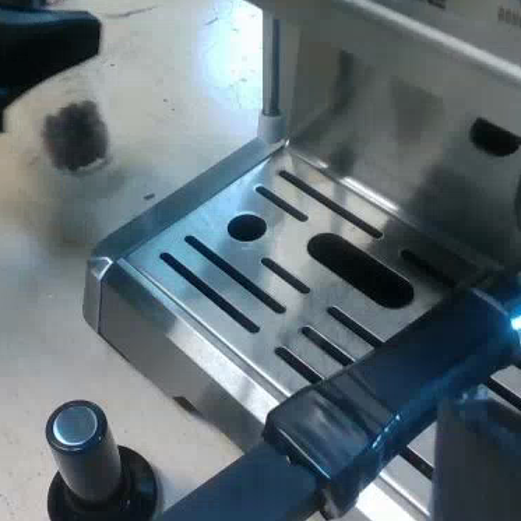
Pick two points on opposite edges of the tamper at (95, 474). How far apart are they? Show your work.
Physical span: about 4.6 cm
Edges: (49, 516), (127, 447)
Span in pixels = sqrt((127 - 49)^2 + (516 - 447)^2) = 104 px
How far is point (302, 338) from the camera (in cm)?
36.7
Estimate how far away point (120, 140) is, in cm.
55.7
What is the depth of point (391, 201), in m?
0.41
